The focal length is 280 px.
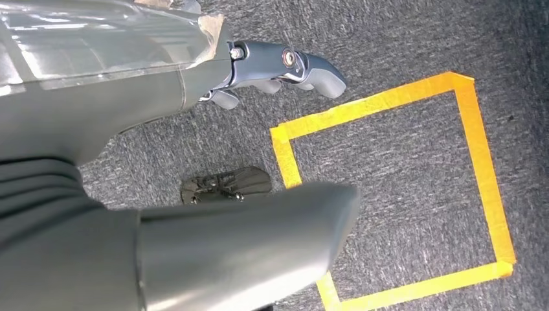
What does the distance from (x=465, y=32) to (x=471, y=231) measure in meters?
0.44

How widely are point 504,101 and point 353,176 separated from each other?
35.8 centimetres

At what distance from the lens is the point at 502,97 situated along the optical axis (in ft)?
1.93

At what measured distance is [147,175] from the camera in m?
0.66

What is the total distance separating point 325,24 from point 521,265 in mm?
716

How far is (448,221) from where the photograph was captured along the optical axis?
2.068ft

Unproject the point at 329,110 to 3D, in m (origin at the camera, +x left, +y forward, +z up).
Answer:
(-0.116, 0.605, 0.103)

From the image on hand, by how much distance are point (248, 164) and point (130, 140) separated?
28.3cm

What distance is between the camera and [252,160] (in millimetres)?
638

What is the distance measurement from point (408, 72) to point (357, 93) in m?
0.11

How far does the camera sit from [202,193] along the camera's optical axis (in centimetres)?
64.6

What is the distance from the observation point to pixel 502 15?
0.56 m

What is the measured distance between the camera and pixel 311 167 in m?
0.62

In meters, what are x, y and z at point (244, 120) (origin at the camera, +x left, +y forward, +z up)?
(0.070, 0.626, 0.085)

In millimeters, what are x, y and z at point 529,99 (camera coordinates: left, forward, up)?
(-544, 590, 126)

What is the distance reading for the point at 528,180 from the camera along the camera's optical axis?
61.8cm

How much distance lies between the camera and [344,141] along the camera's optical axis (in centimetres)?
60.5

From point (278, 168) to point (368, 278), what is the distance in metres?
0.34
